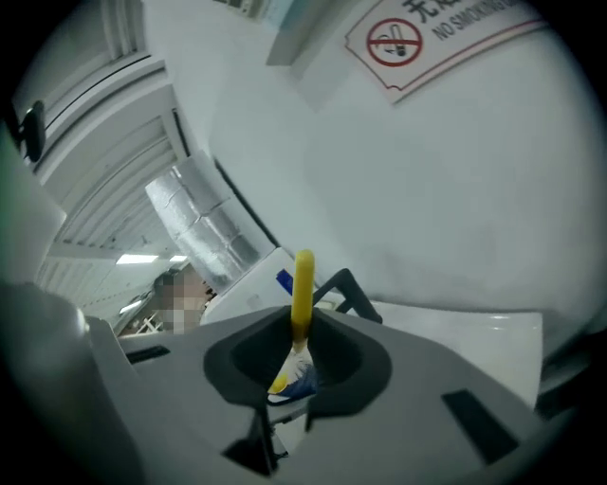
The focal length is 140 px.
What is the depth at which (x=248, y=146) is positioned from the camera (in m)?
0.385

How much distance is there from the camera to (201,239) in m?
0.574

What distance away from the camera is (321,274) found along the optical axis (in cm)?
57.4

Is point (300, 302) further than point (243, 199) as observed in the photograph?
No

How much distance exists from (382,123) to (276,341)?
0.255m

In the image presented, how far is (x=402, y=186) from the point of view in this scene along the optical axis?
0.175m

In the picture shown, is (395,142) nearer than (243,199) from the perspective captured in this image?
Yes

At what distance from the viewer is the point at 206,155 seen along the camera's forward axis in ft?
2.009

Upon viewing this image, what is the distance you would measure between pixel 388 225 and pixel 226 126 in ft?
1.927

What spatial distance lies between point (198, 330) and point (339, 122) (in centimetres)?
28.1

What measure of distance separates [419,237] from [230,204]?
727 millimetres

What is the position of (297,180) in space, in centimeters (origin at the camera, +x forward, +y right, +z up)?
(33.6, -1.8, 14.6)

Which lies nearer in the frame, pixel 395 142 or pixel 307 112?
pixel 395 142

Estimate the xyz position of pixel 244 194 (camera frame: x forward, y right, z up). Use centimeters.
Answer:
(64.4, -29.2, 21.7)

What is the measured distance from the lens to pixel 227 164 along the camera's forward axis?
0.578m

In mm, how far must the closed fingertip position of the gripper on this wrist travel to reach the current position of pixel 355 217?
226

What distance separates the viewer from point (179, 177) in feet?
1.803

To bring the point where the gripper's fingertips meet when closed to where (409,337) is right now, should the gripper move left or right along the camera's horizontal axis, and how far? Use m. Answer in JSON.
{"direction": "right", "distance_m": 0.061}

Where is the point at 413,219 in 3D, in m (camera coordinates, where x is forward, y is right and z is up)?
(0.190, 0.167, 0.032)

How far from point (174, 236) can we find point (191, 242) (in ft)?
0.290

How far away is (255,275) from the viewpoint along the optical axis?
59.1 cm

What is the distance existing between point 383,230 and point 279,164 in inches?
11.61

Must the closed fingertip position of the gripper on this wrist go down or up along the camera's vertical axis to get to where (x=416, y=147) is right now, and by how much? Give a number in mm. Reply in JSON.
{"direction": "up", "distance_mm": 166}

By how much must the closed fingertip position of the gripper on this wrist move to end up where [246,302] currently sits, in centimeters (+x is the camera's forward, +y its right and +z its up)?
(44.6, -24.1, -21.3)

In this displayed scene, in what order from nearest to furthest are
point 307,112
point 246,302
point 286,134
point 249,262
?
point 307,112 → point 286,134 → point 246,302 → point 249,262

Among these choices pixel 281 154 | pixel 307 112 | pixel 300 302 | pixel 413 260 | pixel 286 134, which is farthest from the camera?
pixel 281 154

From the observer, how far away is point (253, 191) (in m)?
0.551
